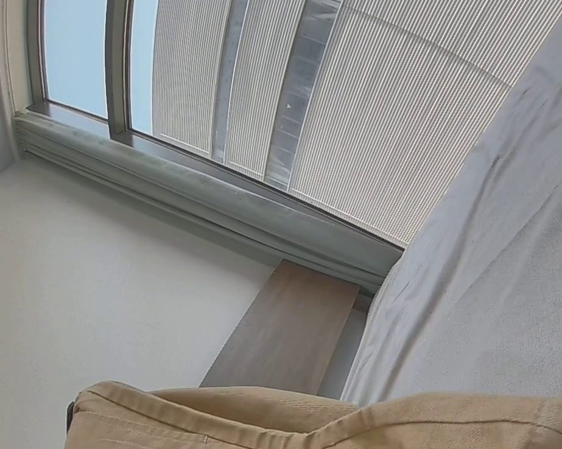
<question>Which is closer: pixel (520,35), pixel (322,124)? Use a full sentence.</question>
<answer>Depth-wise, of pixel (520,35) and pixel (322,124), the nearer is pixel (520,35).</answer>
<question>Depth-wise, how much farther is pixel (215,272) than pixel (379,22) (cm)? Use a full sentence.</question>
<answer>From the camera, pixel (215,272) is more distant than pixel (379,22) by 55.9 cm.</answer>
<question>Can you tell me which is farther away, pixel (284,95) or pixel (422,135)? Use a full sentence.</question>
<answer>Between pixel (284,95) and pixel (422,135), the object deeper in the scene is pixel (284,95).</answer>
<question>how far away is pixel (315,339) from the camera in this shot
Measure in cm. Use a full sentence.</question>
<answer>Pixel (315,339) lies at roughly 119.3 cm from the camera.</answer>
